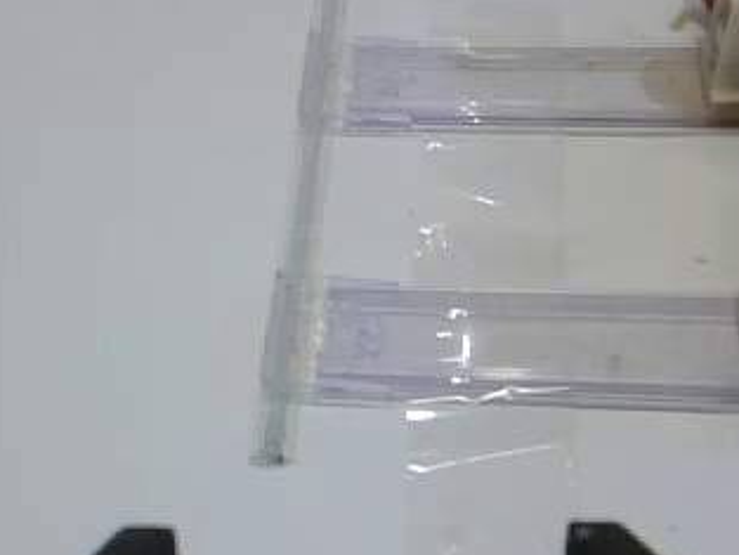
| the surface at <227, 24> z distance from camera | 16.1 inches |
| viewer distance to the surface at <36, 345> | 13.1 inches |
| est. distance the surface at <227, 24> to the surface at <211, 445> | 6.6 inches |
